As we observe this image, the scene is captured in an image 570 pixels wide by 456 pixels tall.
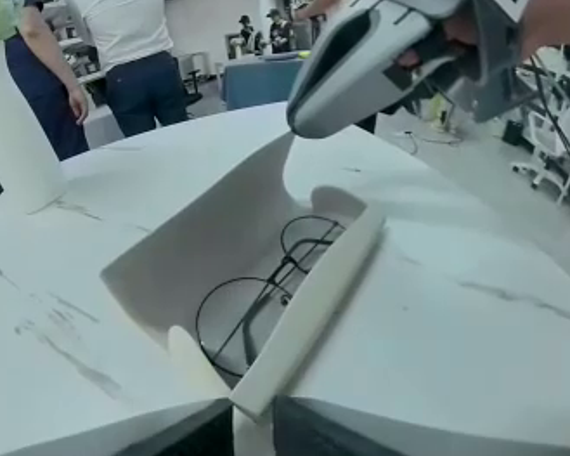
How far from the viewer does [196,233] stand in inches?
6.31

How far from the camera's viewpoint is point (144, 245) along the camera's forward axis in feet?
0.452

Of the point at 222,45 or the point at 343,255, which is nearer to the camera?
the point at 343,255

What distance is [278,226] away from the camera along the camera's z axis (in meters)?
0.204

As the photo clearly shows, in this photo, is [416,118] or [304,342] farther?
[416,118]

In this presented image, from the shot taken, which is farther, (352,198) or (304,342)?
(352,198)

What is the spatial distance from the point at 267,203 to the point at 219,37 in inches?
224.38

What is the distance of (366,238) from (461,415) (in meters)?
0.120

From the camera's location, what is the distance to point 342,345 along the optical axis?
5.03 inches

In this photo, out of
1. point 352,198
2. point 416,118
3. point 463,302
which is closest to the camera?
point 463,302

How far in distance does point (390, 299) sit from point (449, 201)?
0.144 m

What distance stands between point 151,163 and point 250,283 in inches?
11.43

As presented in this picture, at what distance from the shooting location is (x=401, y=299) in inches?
5.95

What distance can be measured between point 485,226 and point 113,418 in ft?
0.997

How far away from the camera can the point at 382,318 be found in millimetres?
141

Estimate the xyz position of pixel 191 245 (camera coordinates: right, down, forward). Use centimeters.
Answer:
(-5.9, 1.0, 15.7)

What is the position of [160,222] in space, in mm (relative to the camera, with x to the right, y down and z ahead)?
(-115, -8, 227)

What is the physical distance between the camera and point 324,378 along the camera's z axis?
0.372 ft

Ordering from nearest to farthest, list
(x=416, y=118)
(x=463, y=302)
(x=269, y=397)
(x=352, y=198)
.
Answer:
(x=269, y=397) < (x=463, y=302) < (x=352, y=198) < (x=416, y=118)

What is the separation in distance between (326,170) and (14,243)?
38.8 cm

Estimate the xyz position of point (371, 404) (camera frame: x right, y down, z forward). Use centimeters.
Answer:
(4.3, 8.0, 10.2)

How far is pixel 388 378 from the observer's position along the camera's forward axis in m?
0.112

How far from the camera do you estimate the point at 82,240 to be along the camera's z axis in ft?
0.707
